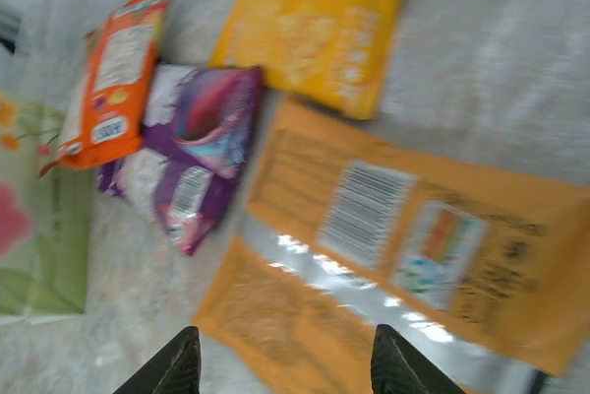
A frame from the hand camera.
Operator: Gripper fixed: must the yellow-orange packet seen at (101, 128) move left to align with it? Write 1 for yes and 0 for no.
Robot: 0
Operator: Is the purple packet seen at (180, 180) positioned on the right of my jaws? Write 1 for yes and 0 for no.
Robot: 0
